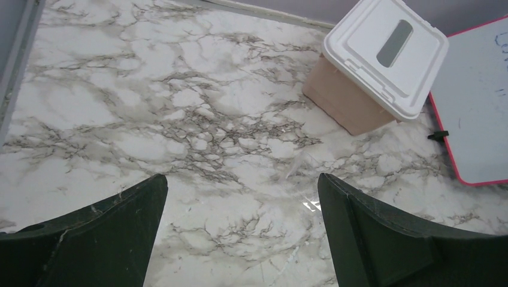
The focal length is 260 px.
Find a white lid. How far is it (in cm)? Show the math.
Location: (381, 34)
Edge pixels: (346, 15), (430, 85)
Size in pixels = √((430 - 346)² + (85 - 15)²) = 109 px
Physical size ≈ 20.8 cm
Distance from the camera = focal length × physical size / size in pixels = 260 × 20.8 / 109 = 49.6 cm
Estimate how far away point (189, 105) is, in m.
0.496
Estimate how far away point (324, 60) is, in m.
0.461
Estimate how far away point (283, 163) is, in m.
0.511
